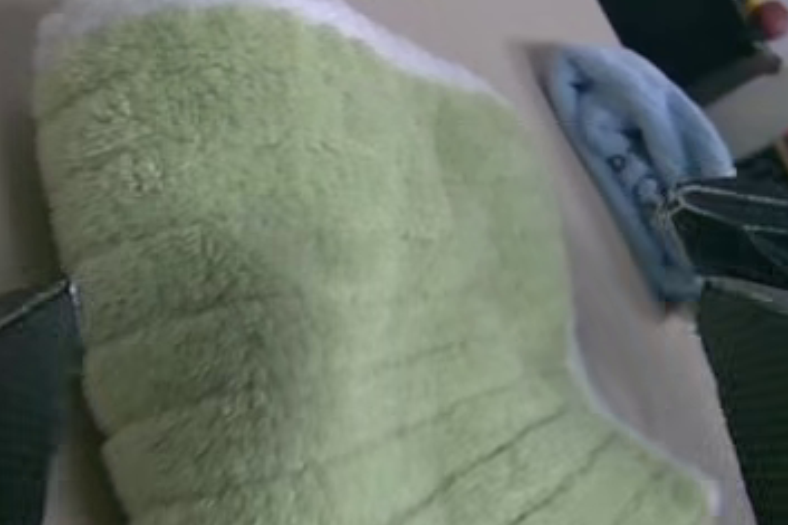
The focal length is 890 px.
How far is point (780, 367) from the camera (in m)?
0.085
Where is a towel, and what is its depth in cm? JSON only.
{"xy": [644, 139], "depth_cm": 46.4}
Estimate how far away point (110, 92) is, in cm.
13.1
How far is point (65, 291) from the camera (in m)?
0.095
